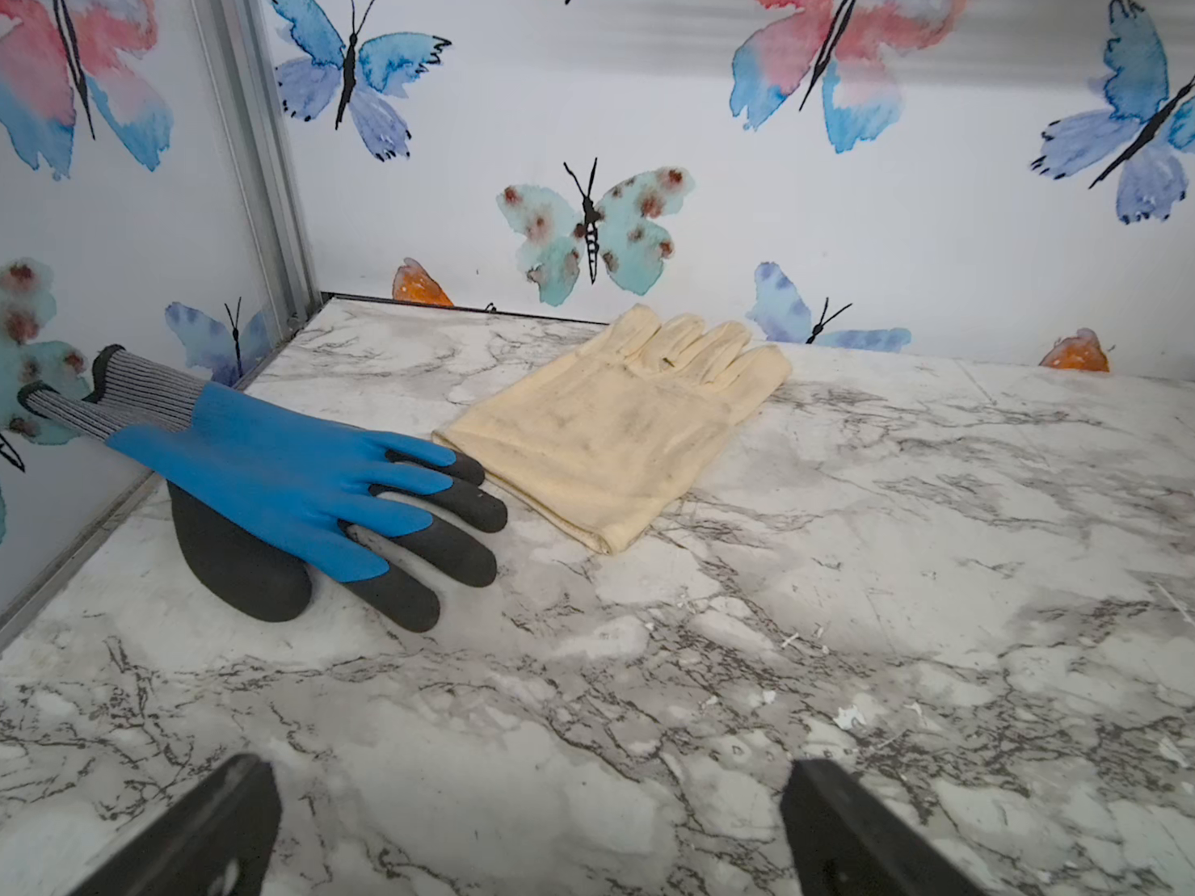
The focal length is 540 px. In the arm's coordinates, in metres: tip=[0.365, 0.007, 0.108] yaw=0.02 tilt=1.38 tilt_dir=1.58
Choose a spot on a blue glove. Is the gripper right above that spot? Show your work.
Blue glove: at (292, 482)
Where the gripper would land: below the picture
Gap right in the picture ≈ -0.108 m
Gap up in the picture ≈ 0.155 m
Picture right, in the arm's axes = (cos(yaw), sin(yaw)) = (cos(0.02), sin(0.02)) = (1.000, 0.020)
Picture up, in the arm's axes = (-sin(yaw), cos(yaw)) = (-0.020, 1.000)
Move = gap right × picture right + gap up × picture up = -0.108 × (1.000, 0.020) + 0.155 × (-0.020, 1.000) = (-0.111, 0.153) m
Target = tip + move = (0.365, 0.007) + (-0.111, 0.153) = (0.254, 0.160) m
Length of the move = √((-0.111)² + 0.153²) = 0.189 m
Lined up (within 0.02 m)? 0.189 ≥ 0.02, so no
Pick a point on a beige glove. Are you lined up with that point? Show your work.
Beige glove: at (620, 426)
Where the gripper would land: below the picture
Gap right in the picture ≈ 0.059 m
Gap up in the picture ≈ 0.230 m
Picture right, in the arm's axes = (cos(yaw), sin(yaw)) = (cos(0.02), sin(0.02)) = (1.000, 0.020)
Picture up, in the arm's axes = (-sin(yaw), cos(yaw)) = (-0.020, 1.000)
Move = gap right × picture right + gap up × picture up = 0.059 × (1.000, 0.020) + 0.230 × (-0.020, 1.000) = (0.054, 0.231) m
Target = tip + move = (0.365, 0.007) + (0.054, 0.231) = (0.419, 0.238) m
Length of the move = √(0.054² + 0.231²) = 0.237 m
Lined up (within 0.02 m)? 0.237 ≥ 0.02, so no
